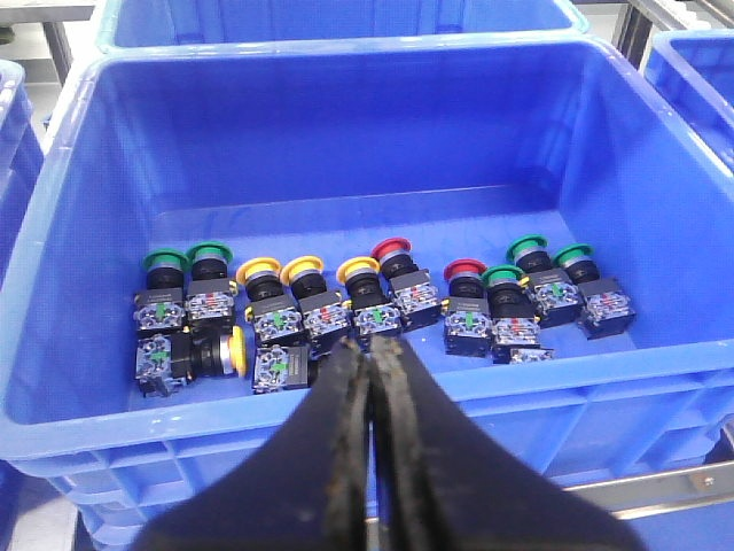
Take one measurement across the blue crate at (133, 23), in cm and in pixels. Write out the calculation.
True size ≈ 42.0 cm
Edge pixels: (100, 25), (587, 25)
Size in pixels = 587 - 100 = 487 px
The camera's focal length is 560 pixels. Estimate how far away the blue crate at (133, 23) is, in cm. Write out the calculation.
Distance from the camera = focal length × true size / size in pixels = 560 × 42.0 / 487 = 48.3 cm
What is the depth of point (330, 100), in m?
0.48
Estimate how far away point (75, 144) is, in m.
0.36
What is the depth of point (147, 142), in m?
0.48
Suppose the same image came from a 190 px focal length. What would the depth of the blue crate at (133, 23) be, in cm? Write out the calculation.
Distance from the camera = focal length × true size / size in pixels = 190 × 42.0 / 487 = 16.4 cm
